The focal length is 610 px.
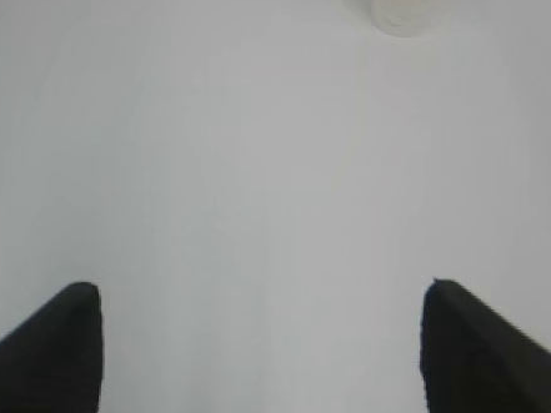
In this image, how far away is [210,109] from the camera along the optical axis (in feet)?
1.540

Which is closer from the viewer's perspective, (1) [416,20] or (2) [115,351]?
(2) [115,351]

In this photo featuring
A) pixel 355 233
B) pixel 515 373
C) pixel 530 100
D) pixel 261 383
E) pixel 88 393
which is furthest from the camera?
pixel 530 100

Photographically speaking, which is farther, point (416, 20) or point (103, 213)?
point (416, 20)

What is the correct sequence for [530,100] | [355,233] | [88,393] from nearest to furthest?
1. [88,393]
2. [355,233]
3. [530,100]

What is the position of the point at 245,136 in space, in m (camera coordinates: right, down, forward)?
(-0.022, -0.052, 0.456)

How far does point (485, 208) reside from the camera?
0.439m

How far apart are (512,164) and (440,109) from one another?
69 millimetres

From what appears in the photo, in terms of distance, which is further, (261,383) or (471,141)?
(471,141)

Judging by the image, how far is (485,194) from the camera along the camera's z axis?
0.446 m

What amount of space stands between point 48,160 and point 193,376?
186 mm

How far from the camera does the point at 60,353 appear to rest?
0.097 metres

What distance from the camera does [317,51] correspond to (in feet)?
1.701

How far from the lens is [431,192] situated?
0.442 m

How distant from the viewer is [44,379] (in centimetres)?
9.1

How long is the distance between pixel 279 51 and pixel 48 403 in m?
0.452

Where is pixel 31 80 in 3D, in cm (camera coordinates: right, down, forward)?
(-19.0, -9.8, 46.9)

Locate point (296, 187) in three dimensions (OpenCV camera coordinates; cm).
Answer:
(1.5, -1.3, 43.4)

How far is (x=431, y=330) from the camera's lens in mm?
116

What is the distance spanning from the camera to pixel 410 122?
1.577ft

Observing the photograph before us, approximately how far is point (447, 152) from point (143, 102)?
0.235 m

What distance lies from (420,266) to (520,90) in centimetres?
20.2

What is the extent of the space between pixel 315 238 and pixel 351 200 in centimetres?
4.3
